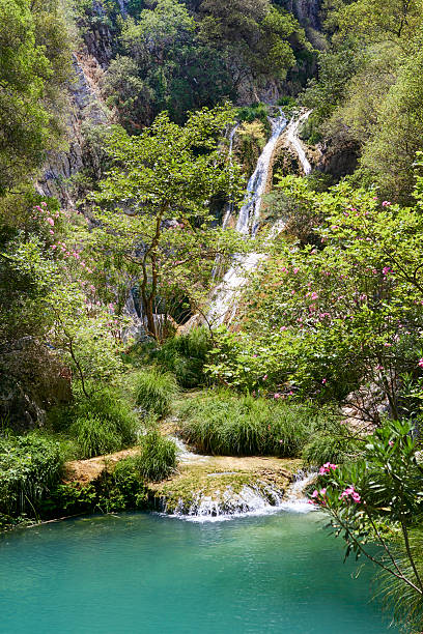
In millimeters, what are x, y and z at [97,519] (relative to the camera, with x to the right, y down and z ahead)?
(-1529, 2730, 6746)

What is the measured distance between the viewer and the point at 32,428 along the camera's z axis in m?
7.99

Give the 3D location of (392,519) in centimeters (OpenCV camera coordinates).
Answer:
(100, 112, 277)

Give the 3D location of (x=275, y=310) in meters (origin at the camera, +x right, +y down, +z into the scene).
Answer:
(0.81, -0.09, 6.39)

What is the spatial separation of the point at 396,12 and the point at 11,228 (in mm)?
16920

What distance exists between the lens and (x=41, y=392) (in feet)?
28.5

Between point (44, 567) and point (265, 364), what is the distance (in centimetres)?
320

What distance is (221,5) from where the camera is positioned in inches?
1009

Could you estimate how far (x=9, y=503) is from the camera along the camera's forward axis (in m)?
6.48

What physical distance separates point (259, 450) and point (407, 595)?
4808 mm

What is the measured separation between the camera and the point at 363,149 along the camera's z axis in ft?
44.8

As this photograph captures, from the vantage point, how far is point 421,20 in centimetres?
1695

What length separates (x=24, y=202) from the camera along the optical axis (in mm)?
9344

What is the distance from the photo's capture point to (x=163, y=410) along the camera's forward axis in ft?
31.3

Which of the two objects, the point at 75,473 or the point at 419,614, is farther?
the point at 75,473

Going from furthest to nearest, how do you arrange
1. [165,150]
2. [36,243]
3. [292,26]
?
1. [292,26]
2. [165,150]
3. [36,243]

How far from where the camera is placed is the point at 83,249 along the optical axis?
13727 millimetres

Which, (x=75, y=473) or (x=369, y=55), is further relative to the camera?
(x=369, y=55)

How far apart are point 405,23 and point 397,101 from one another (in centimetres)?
978

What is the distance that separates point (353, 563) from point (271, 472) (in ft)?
7.66

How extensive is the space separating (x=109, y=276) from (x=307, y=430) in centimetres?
720

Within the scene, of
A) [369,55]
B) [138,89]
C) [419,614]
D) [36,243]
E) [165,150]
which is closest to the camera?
[419,614]

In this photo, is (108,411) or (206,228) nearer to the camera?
(108,411)
